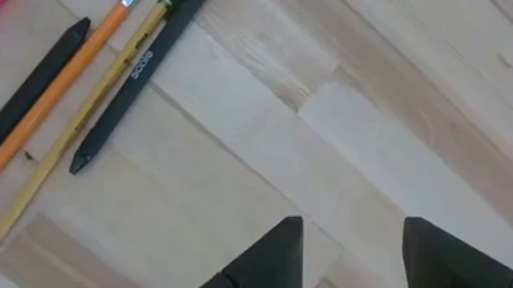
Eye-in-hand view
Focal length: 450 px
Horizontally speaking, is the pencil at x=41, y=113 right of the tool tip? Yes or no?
No
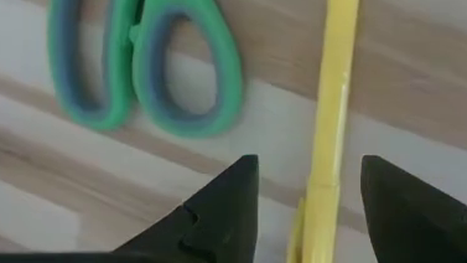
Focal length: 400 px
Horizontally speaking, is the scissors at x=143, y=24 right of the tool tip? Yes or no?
No
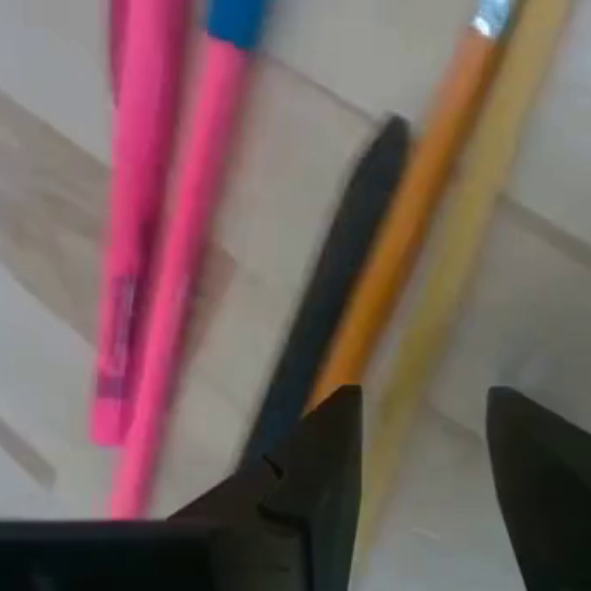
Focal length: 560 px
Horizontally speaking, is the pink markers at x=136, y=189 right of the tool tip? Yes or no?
No
